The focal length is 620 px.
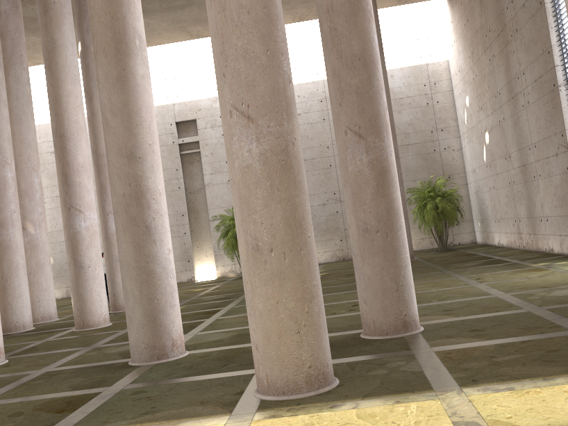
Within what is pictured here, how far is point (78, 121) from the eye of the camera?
14744 millimetres

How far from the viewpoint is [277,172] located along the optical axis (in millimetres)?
6069

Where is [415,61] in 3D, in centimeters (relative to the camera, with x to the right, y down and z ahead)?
(589, -678, 2739)

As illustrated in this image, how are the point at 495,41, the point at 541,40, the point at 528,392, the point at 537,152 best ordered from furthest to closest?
the point at 495,41 → the point at 537,152 → the point at 541,40 → the point at 528,392

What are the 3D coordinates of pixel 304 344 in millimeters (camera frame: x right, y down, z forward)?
(200, 1276, 6019)

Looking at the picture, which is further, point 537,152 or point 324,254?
point 324,254

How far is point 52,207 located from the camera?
28809 mm

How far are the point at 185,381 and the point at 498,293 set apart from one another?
620 cm

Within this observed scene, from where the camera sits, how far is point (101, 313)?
1458 centimetres

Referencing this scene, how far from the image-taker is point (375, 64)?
8535 mm

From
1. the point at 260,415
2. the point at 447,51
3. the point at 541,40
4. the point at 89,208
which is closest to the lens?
the point at 260,415

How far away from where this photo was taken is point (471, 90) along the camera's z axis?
23811mm

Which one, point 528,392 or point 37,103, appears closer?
point 528,392

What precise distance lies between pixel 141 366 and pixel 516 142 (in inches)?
573

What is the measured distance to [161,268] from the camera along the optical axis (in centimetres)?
902

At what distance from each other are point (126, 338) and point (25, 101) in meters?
9.57

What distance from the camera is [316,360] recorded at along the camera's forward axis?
6.07m

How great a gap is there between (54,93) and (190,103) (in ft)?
45.6

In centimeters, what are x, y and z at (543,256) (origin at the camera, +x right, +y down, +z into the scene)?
(704, 119, 1669)

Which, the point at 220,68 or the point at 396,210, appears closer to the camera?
the point at 220,68

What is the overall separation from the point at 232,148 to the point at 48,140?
25.1 meters

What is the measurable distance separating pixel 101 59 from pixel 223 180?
62.4 feet

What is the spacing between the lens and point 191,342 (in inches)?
408
